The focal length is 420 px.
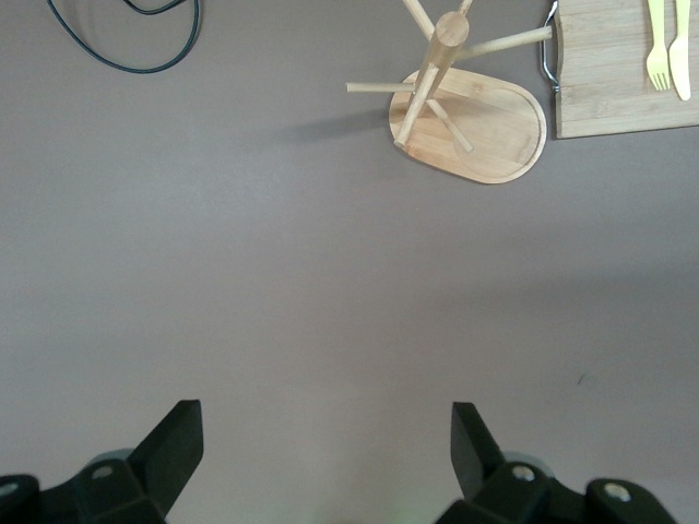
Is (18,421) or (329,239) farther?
(18,421)

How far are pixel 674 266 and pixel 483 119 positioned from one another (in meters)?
0.35

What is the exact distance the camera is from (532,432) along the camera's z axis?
25.82 inches

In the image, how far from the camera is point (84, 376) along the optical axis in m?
0.68

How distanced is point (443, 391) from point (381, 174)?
0.34 meters

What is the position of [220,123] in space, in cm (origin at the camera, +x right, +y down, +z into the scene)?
(-19.2, -20.6, 60.8)

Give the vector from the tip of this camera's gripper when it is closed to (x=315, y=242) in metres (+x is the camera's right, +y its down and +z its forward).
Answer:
(-0.046, -0.098, 0.464)

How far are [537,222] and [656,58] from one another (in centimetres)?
25.3

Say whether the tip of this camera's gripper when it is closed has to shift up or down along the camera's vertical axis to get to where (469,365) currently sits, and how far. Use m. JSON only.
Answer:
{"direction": "down", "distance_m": 0.088}

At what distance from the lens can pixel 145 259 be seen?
0.64 metres

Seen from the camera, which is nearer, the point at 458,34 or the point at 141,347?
the point at 458,34

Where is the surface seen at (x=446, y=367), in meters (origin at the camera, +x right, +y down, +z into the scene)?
(0.142, 0.154, 0.647)

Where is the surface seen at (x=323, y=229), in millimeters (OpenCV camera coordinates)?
(-43, -54, 624)

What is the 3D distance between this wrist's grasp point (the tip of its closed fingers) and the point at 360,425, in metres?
0.54

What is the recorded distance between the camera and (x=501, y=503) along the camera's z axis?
9.4 cm

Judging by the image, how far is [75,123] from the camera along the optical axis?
0.62m

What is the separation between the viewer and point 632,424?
646mm

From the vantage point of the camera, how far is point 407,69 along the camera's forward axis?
585 mm

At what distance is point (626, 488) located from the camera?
0.10 m

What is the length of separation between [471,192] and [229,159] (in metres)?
0.35

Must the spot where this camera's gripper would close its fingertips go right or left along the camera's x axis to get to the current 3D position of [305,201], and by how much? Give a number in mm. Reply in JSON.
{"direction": "left", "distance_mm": 59}

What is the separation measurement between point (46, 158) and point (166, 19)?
0.27 metres

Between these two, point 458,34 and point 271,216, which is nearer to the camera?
point 458,34

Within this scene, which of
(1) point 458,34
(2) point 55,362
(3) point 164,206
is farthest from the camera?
(2) point 55,362

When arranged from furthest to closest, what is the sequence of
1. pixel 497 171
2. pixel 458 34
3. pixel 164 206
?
1. pixel 164 206
2. pixel 497 171
3. pixel 458 34

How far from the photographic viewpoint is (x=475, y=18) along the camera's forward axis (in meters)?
0.57

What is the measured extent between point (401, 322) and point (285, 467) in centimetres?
30.8
